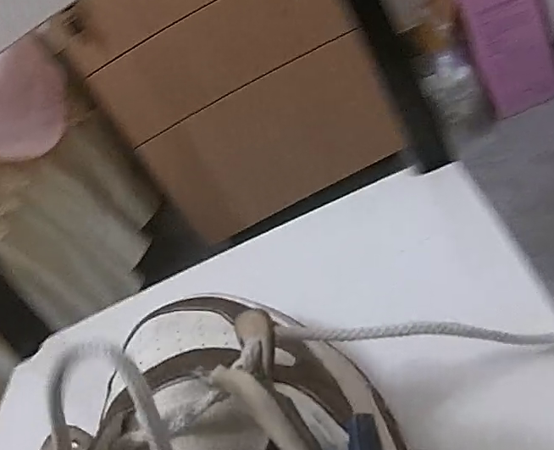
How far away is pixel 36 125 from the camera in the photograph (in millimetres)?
929

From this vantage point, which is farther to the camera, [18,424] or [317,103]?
[317,103]

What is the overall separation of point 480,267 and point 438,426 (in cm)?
9.2

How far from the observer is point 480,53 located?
3.225ft

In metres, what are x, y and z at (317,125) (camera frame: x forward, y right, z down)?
(1.012, 0.063, -0.162)

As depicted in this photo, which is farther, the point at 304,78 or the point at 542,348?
the point at 304,78

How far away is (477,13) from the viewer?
0.945 meters

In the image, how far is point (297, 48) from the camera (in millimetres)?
940

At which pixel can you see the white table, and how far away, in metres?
(472, 242), 0.317 metres

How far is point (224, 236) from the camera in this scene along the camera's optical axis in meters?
1.108

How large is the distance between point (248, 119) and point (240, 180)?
0.110 m

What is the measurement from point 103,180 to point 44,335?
64.1 centimetres

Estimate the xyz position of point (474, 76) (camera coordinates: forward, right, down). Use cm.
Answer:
(101.0, 32.8, -25.4)

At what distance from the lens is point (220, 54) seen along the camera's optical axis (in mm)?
933

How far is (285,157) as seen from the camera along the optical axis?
1.040m

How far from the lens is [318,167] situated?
3.467ft

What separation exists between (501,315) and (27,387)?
0.327 metres

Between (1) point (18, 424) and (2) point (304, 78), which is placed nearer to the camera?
(1) point (18, 424)

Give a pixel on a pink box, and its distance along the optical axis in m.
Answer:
(506,22), 0.969 m
